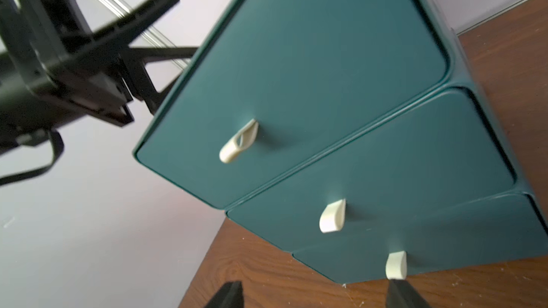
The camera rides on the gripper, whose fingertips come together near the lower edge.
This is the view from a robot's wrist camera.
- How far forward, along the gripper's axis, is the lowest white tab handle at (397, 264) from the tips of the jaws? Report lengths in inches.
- The forward distance from the fingertips along the tool axis to the lowest white tab handle at (397, 264) is 2.8 inches.
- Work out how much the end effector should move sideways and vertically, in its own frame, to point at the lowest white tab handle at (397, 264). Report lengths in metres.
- To center the lowest white tab handle at (397, 264) on the tool axis, the gripper moves 0.065 metres to the right and 0.065 metres down.
